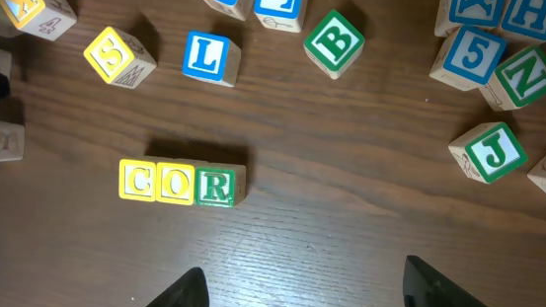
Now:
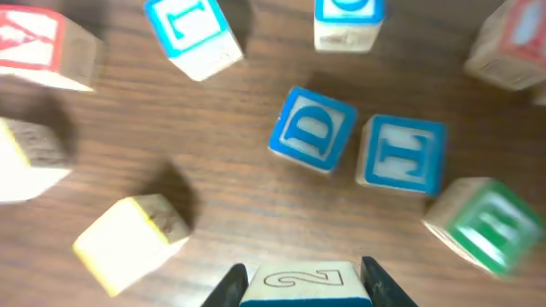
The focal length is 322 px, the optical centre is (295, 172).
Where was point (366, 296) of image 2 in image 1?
on the gripper
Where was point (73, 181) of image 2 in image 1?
[79, 28]
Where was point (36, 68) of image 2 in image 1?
out of view
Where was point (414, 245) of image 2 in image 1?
[301, 71]
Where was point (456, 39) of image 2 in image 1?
out of view
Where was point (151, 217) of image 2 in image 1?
[126, 41]
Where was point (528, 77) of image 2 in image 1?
out of view
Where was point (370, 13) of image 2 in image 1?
out of view
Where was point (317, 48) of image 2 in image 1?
out of view
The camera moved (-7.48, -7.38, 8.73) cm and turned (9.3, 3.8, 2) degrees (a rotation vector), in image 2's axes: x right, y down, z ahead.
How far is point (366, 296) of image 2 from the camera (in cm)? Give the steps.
Match in image 1: it moves with the camera, so can't triangulate
Depth by eye ≈ 7.6 cm
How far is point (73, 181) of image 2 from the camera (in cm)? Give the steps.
Match in image 1: (79, 28)
Lens distortion: small
Corrected for the turn = (79, 28) rotated by (-9.3, -3.8, -2) degrees = (56, 90)
Disparity in y = 90 − 181 = -91 px
Pixels from centre = 90 − 172 = -82 px
Depth = (focal length × move down − pixels from centre × move ahead) ÷ disparity = (322 × (-7.38) − (-82) × 8.73) ÷ (-91) = (-2376.36 − (-715.86)) ÷ (-91) = -1660.5 ÷ (-91) = 18.2 cm
